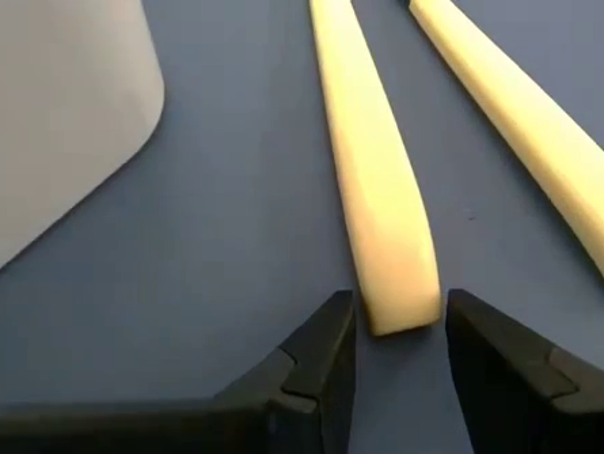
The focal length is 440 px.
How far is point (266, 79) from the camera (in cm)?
12.9
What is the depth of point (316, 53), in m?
0.133
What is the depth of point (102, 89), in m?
0.090
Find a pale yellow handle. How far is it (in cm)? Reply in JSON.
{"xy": [593, 195], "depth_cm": 11.7}
